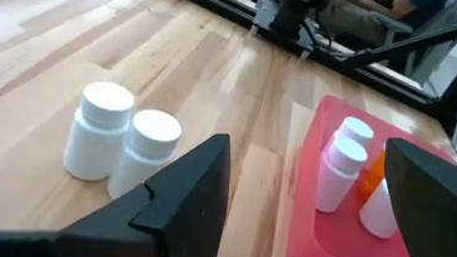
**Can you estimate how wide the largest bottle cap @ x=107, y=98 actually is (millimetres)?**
34 mm

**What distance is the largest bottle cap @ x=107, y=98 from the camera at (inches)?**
11.3 in

